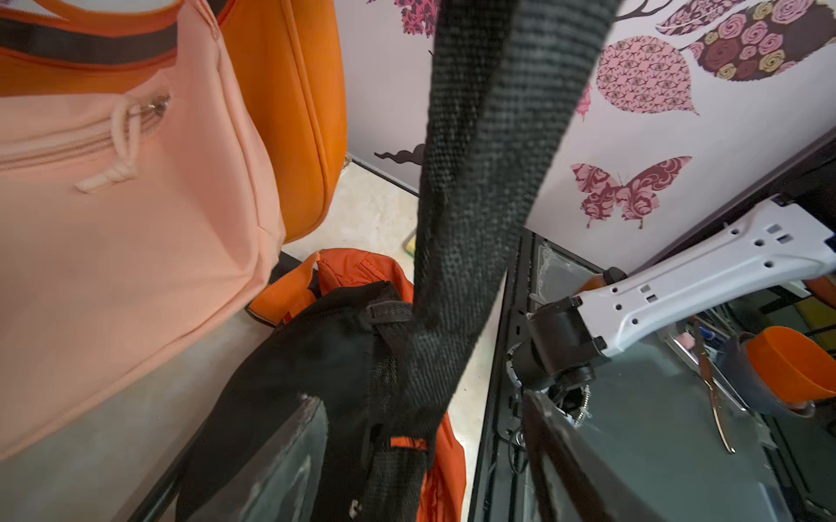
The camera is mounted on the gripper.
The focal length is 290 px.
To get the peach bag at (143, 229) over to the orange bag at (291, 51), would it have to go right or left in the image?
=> right
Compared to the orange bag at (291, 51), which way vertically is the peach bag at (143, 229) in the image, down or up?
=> down
